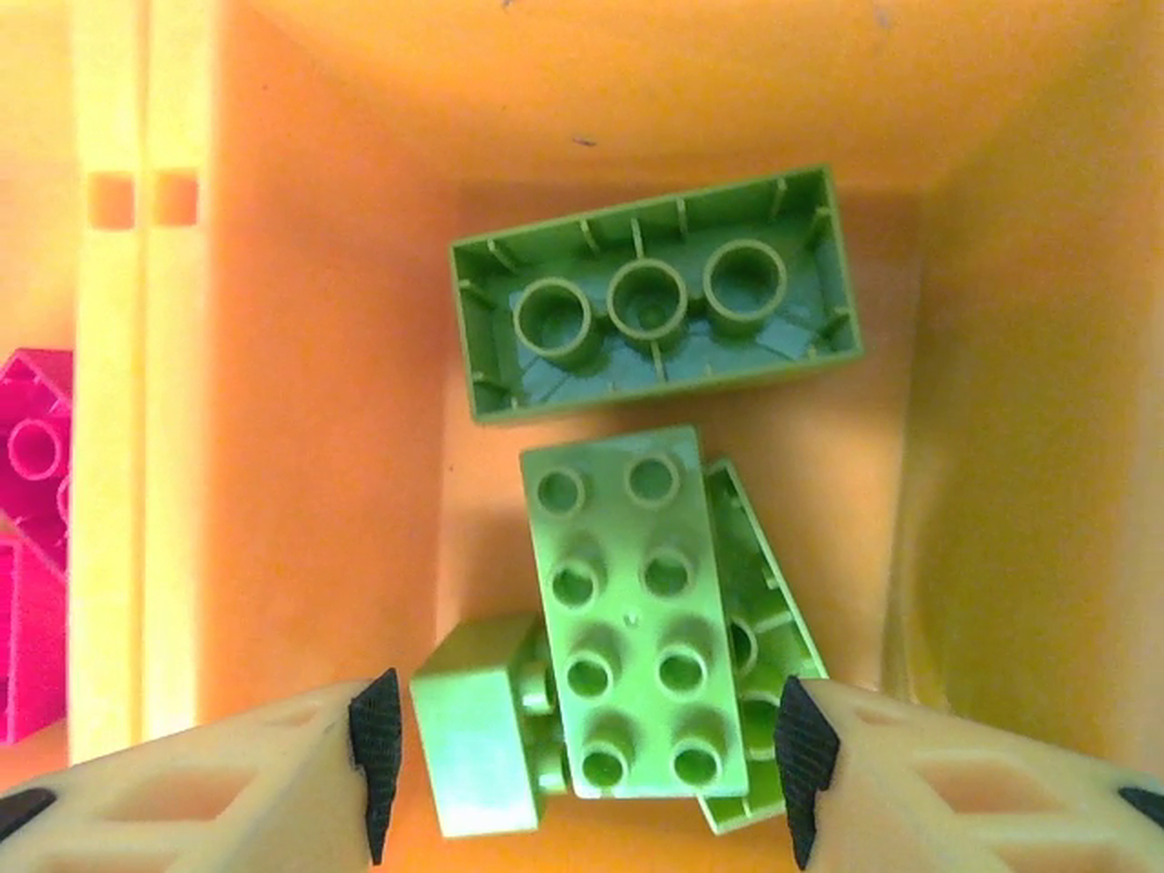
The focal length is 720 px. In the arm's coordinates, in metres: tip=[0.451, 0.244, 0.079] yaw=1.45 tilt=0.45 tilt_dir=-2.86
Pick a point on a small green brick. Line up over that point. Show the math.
Small green brick: pixel (477, 746)
Spot straight below the gripper: (620, 638)
Offset right in the picture ≈ -0.027 m
Offset up in the picture ≈ -0.021 m
Picture right, in the arm's axes = (cos(yaw), sin(yaw)) = (cos(1.45), sin(1.45)) = (0.121, 0.993)
Picture up, in the arm's axes = (-sin(yaw), cos(yaw)) = (-0.993, 0.121)
Move = offset right · picture right + offset up · picture up = -0.027 · (0.121, 0.993) + (-0.021) · (-0.993, 0.121) = (0.018, -0.029) m
Target = tip + move = (0.451, 0.244) + (0.018, -0.029) = (0.469, 0.215) m
Length of the move = √(0.018² + (-0.029)²) = 0.034 m
Already lined up (within 0.02 m)? 0.034 ≥ 0.02, so no
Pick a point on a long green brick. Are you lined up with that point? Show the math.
Long green brick: pixel (633, 610)
Spot straight below the gripper: (620, 638)
Offset right in the picture ≈ 0.002 m
Offset up in the picture ≈ 0.005 m
Picture right, in the arm's axes = (cos(yaw), sin(yaw)) = (cos(1.45), sin(1.45)) = (0.121, 0.993)
Picture up, in the arm's axes = (-sin(yaw), cos(yaw)) = (-0.993, 0.121)
Move = offset right · picture right + offset up · picture up = 0.002 · (0.121, 0.993) + 0.005 · (-0.993, 0.121) = (-0.005, 0.003) m
Target = tip + move = (0.451, 0.244) + (-0.005, 0.003) = (0.446, 0.247) m
Length of the move = √((-0.005)² + 0.003²) = 0.006 m
Lined up (within 0.02 m)? 0.006 < 0.02, so yes
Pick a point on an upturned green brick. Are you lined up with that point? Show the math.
Upturned green brick: pixel (655, 301)
Spot straight below the gripper: (620, 638)
Offset right in the picture ≈ 0.006 m
Offset up in the picture ≈ 0.059 m
Picture right, in the arm's axes = (cos(yaw), sin(yaw)) = (cos(1.45), sin(1.45)) = (0.121, 0.993)
Picture up, in the arm's axes = (-sin(yaw), cos(yaw)) = (-0.993, 0.121)
Move = offset right · picture right + offset up · picture up = 0.006 · (0.121, 0.993) + 0.059 · (-0.993, 0.121) = (-0.058, 0.013) m
Target = tip + move = (0.451, 0.244) + (-0.058, 0.013) = (0.393, 0.257) m
Length of the move = √((-0.058)² + 0.013²) = 0.059 m
Lined up (within 0.02 m)? 0.059 ≥ 0.02, so no
